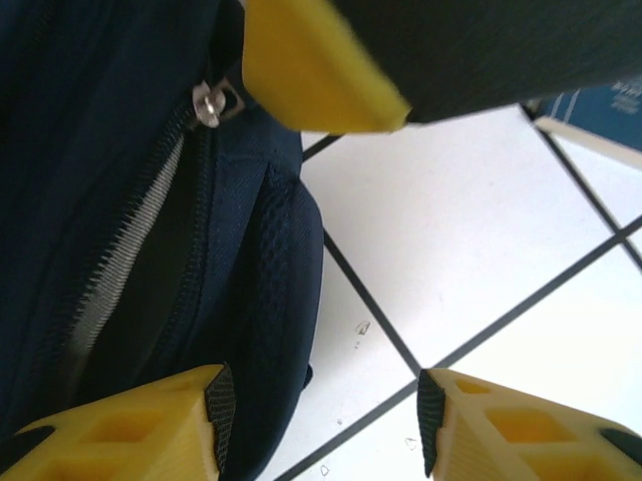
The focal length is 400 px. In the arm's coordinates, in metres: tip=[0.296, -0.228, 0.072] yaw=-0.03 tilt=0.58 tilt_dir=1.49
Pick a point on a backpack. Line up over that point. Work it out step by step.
Backpack: pixel (162, 234)
Spot straight below the gripper: (318, 347)
Offset right in the picture ≈ -0.041 m
Offset up in the picture ≈ 0.037 m
Picture right, in the arm's axes = (cos(yaw), sin(yaw)) = (cos(-0.03), sin(-0.03)) = (1.000, -0.030)
Picture up, in the arm's axes = (-sin(yaw), cos(yaw)) = (0.030, 1.000)
Move = offset right × picture right + offset up × picture up = -0.041 × (1.000, -0.030) + 0.037 × (0.030, 1.000) = (-0.040, 0.038) m
Target = tip + move = (0.296, -0.228) + (-0.040, 0.038) = (0.256, -0.190) m
Distance to move = √((-0.040)² + 0.038²) = 0.055 m
Lined up to begin with (within 0.02 m)? 0.055 ≥ 0.02, so no
